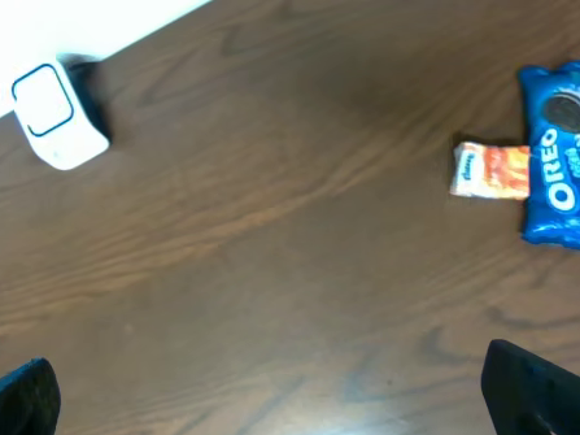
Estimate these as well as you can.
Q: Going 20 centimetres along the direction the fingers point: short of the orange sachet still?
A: yes
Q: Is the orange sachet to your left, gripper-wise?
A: no
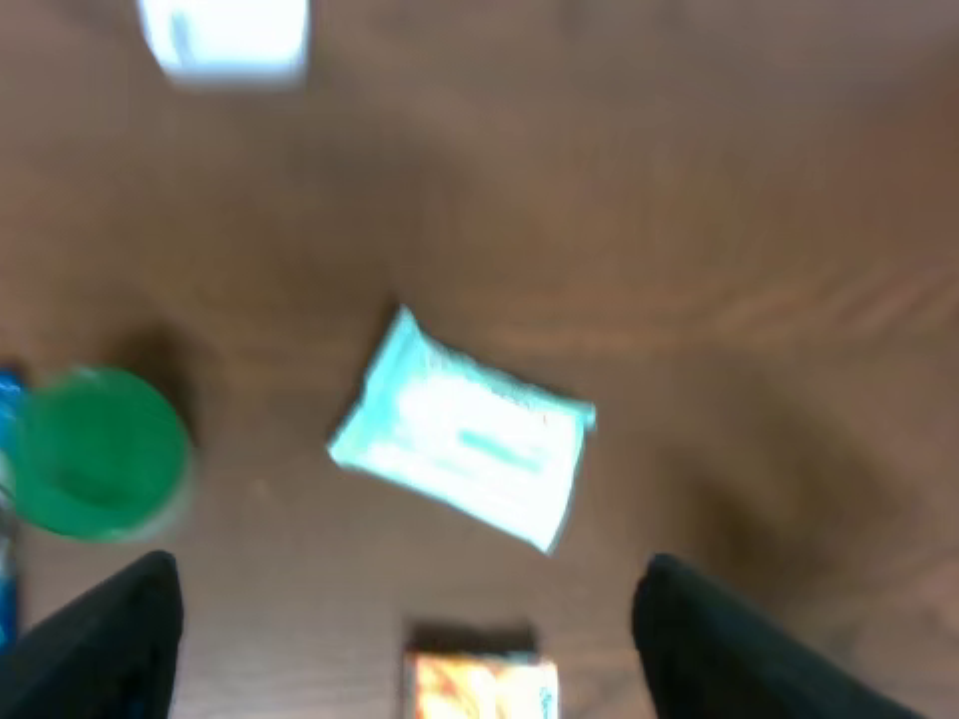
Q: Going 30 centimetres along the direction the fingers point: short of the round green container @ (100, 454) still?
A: no
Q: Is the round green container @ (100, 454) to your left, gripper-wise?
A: yes
